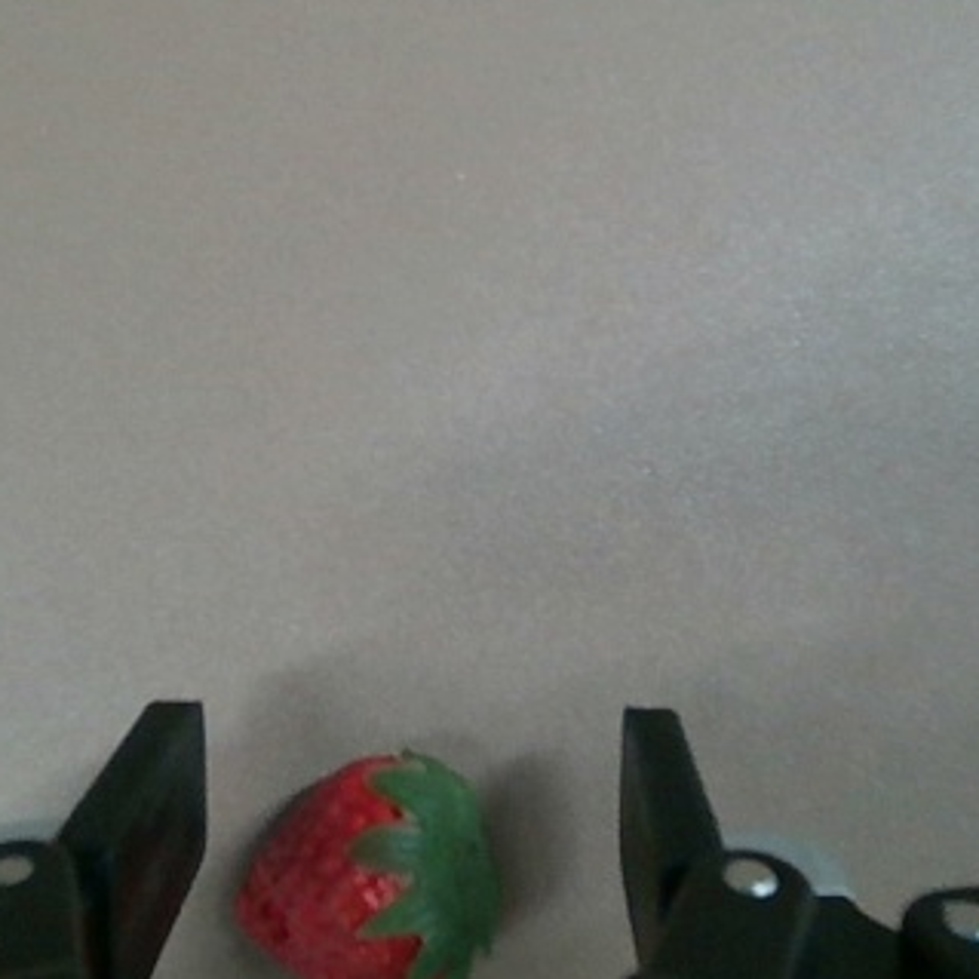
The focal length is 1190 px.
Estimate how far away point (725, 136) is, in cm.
21.1
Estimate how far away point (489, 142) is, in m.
0.205
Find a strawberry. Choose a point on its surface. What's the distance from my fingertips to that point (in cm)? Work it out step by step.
Where the fingertips would meet: at (410, 809), depth ~ 16.4 cm
Strawberry: at (369, 885), depth ~ 14.6 cm
Ahead = object depth - fingertip depth = 14.6 - 16.4 = -1.8 cm
Right of the fingertips ~ -0.4 cm
Down from the fingertips ~ 0.2 cm
Straight-line distance = sqrt(ahead**2 + right**2 + down**2) = sqrt((-1.8)**2 + (-0.4)**2 + 0.2**2) = 1.9 cm
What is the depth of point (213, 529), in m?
0.183
